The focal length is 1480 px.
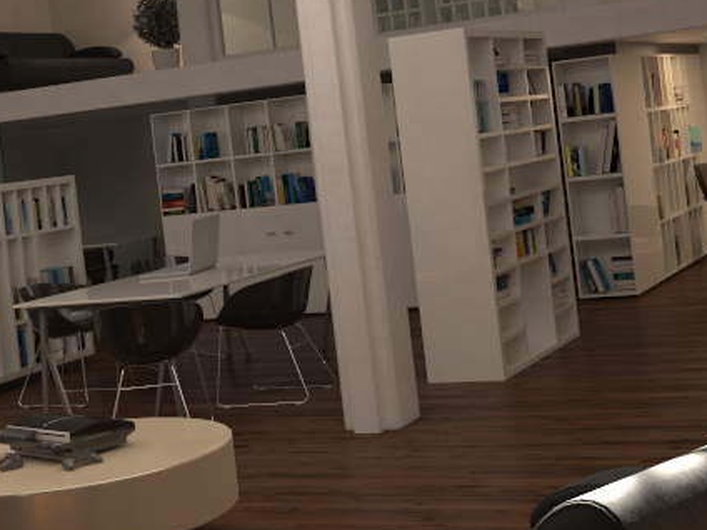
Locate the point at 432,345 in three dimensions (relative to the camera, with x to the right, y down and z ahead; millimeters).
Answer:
(612, 618, 11623)

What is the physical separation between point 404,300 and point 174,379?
212cm

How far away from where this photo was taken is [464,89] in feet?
36.9

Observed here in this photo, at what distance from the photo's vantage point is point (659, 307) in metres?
14.4

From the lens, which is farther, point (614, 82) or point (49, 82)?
point (49, 82)

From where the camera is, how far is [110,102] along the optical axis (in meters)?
17.1

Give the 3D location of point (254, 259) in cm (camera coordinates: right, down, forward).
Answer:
(-92, -6, 1374)

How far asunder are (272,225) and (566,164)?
3.52 m

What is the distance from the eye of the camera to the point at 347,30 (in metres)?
9.77

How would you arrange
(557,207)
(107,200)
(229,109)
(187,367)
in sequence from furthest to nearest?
(107,200)
(229,109)
(187,367)
(557,207)

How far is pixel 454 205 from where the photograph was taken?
11395 mm

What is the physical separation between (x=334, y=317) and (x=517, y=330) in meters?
2.22

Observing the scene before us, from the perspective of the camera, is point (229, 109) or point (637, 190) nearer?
point (637, 190)

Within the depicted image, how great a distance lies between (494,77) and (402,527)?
201 inches

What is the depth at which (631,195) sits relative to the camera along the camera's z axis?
15260 mm

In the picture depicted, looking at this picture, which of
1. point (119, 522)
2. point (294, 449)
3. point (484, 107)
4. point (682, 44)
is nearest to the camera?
point (119, 522)

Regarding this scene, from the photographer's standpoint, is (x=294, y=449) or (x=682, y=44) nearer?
(x=294, y=449)

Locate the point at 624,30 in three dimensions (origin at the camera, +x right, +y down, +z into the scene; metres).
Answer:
(2.66, -2.30, 14.48)

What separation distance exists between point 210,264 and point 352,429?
11.7 feet

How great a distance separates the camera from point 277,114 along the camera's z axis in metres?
16.9

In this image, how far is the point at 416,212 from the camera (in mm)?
11537

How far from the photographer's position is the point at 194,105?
1765 cm

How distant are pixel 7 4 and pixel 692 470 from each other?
20060 millimetres
